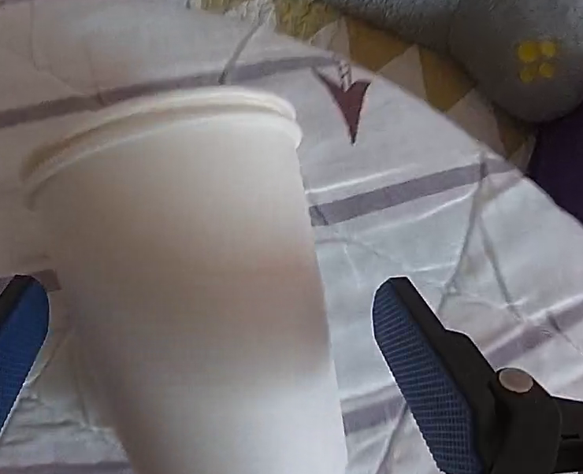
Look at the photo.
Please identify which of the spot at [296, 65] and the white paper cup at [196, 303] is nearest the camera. the white paper cup at [196, 303]
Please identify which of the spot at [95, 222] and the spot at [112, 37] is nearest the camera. the spot at [95, 222]
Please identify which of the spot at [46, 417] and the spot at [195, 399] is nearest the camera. the spot at [195, 399]
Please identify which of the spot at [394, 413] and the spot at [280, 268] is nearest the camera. the spot at [280, 268]
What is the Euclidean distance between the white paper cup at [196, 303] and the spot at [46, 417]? 0.082 m
